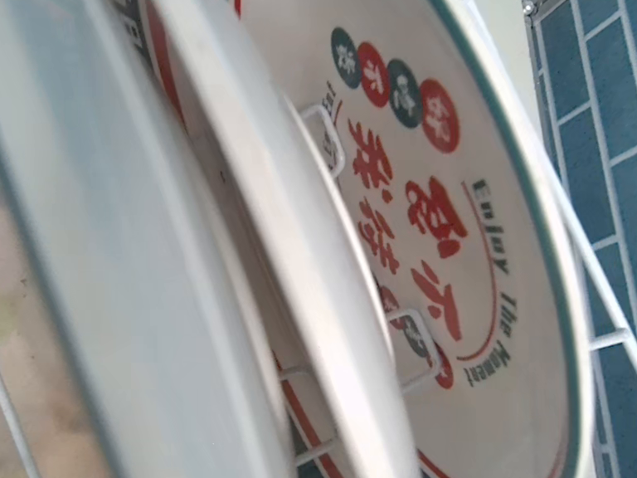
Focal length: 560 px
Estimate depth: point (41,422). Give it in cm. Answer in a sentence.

Point (41,422) appears at a camera distance of 20.6 cm.

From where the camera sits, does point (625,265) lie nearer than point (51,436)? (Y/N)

N

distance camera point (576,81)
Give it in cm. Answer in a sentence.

The distance from the camera to point (576,81) comes out to 54.8 cm.

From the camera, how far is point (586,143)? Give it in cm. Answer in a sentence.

Point (586,143) lies at roughly 52.4 cm from the camera.

